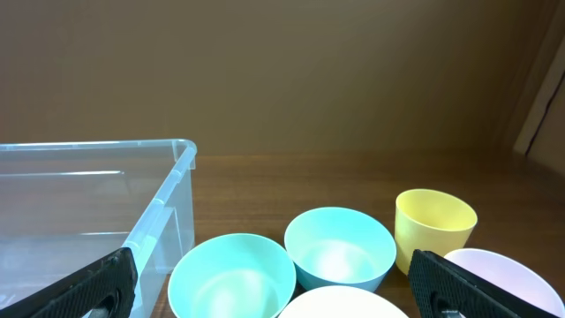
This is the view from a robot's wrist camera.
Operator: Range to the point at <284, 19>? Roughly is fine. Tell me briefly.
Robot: It's 0.53 m away.
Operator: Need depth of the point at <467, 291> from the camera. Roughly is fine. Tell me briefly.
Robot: Looks like 0.07 m.
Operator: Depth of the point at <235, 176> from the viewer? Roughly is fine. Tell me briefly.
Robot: The depth is 0.55 m.
